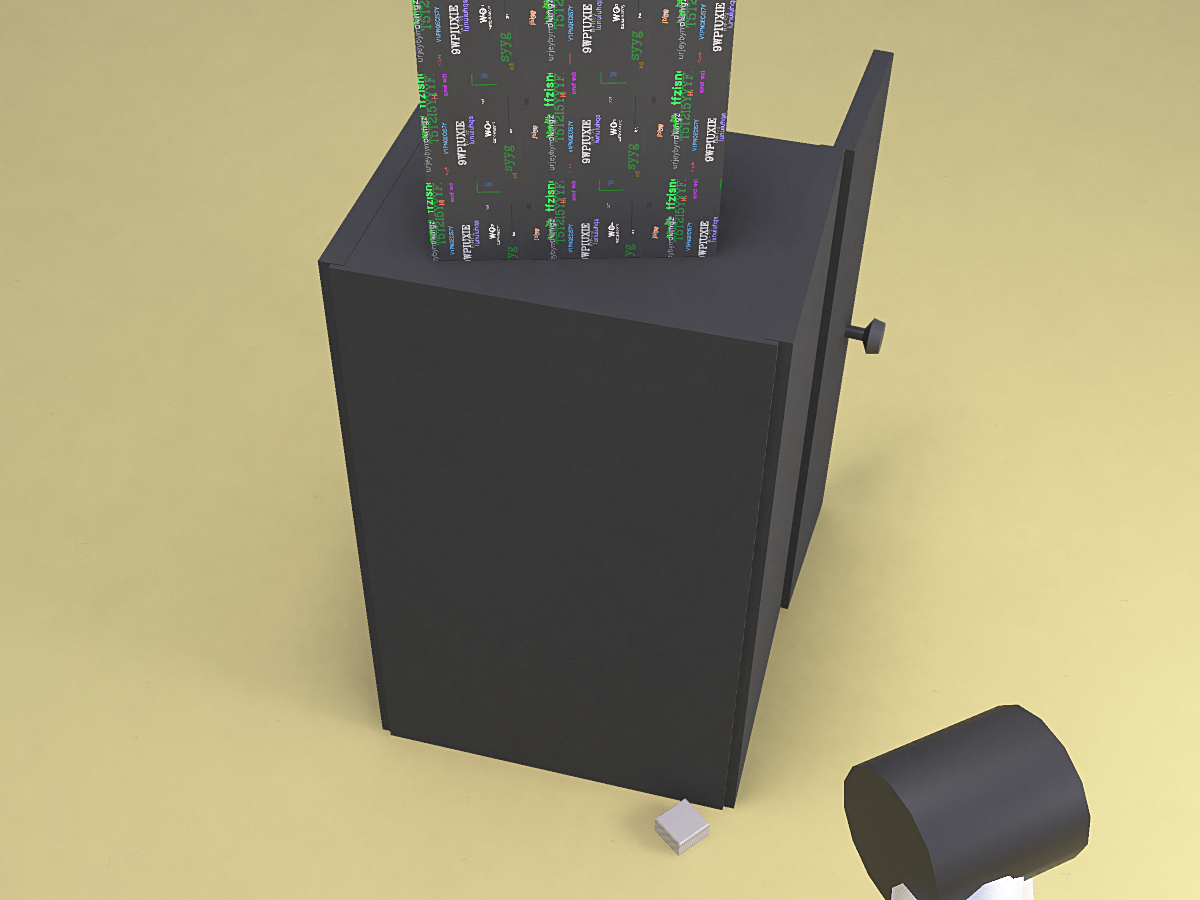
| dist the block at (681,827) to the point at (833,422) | 359 mm. |
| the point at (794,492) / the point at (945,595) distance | 218 mm. |
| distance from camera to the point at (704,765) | 1116 mm. |
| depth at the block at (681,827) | 1119 mm. |
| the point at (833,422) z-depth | 1284 mm. |
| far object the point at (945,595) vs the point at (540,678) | The point at (945,595). |
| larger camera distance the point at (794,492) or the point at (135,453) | The point at (135,453). |
